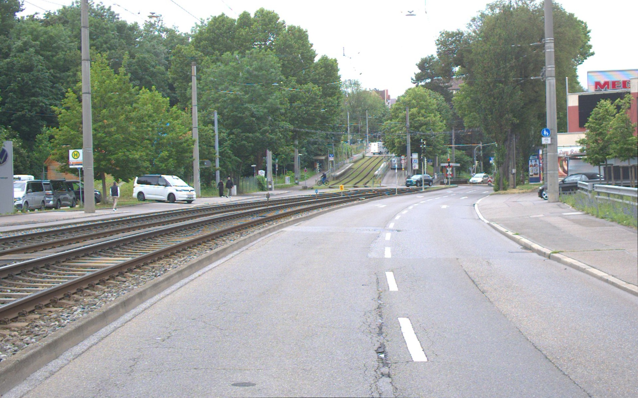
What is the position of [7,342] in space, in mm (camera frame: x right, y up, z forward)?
(-2835, -1346, 10439)

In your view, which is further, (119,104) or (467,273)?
(119,104)

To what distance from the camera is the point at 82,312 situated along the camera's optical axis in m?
12.1

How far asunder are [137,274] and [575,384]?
10.4m

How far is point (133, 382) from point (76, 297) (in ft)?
19.5

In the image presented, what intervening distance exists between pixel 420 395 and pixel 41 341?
365 cm

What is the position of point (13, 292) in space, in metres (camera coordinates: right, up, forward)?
(-4.10, -1.31, 15.37)

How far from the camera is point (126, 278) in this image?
1696 centimetres

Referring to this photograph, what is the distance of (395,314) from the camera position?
12981 mm

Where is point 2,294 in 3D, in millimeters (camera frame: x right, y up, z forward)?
(-4149, -1297, 15004)

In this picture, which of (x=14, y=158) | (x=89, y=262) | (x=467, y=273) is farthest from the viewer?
(x=14, y=158)

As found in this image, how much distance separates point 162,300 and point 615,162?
46956 mm

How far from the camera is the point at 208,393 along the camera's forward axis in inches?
321

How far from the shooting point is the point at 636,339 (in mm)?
10988

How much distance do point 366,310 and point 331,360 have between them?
3651 millimetres

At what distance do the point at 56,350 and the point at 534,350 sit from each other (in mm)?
4215

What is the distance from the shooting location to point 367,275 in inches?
703

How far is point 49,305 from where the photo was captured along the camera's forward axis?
13219 mm

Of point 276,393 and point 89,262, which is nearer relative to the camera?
point 276,393

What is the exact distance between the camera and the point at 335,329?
456 inches

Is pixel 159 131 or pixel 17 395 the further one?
pixel 159 131

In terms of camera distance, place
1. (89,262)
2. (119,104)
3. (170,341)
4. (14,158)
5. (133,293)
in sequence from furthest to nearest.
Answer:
1. (119,104)
2. (14,158)
3. (89,262)
4. (133,293)
5. (170,341)

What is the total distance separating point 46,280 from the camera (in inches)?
673
